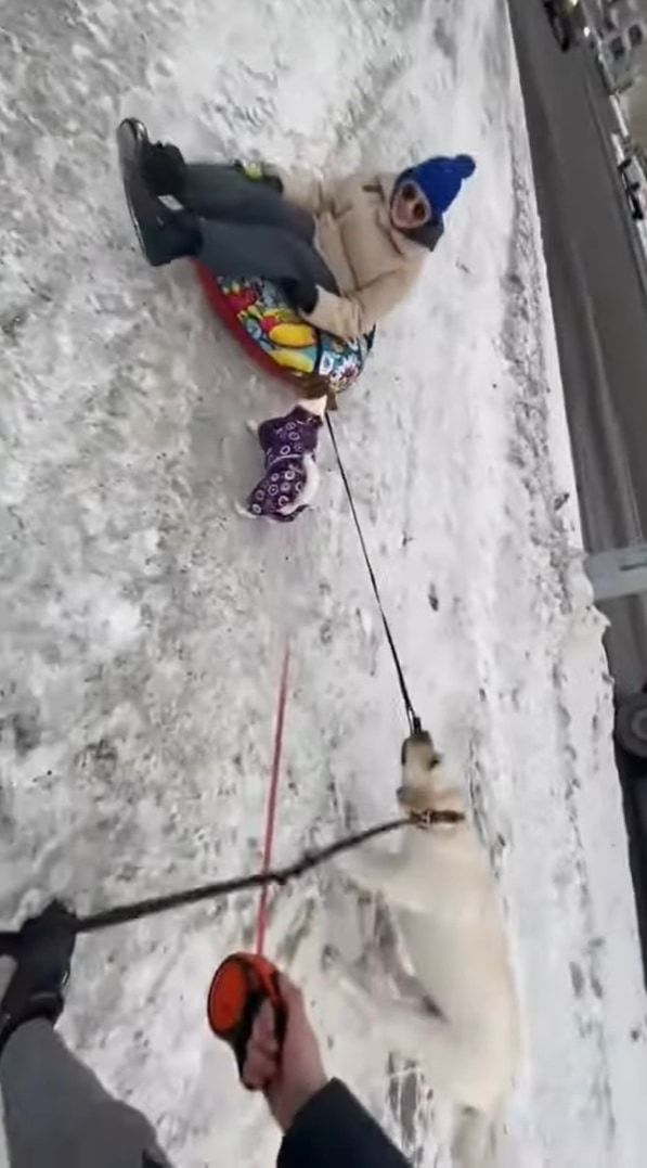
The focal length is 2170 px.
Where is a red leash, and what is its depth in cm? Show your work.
Position in the image: (272, 803)
Opposite edges: (258, 954), (286, 643)
Span in the image = sqrt((286 - 258)^2 + (954 - 643)^2) = 312 px
Real span: about 68.2 cm
Depth = focal length * real span / span in the image = 2170 * 68.2 / 312 = 474.3 cm
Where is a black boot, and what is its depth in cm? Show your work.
Position in the image: (150, 207)
Opposite edges: (120, 125), (177, 258)
Span in the image = sqrt((177 - 120)^2 + (258 - 125)^2) = 145 px
Real span: about 32.8 cm
Depth = focal length * real span / span in the image = 2170 * 32.8 / 145 = 490.9 cm
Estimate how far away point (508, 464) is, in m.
6.856
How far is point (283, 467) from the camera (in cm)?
516.5
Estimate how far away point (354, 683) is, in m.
5.450
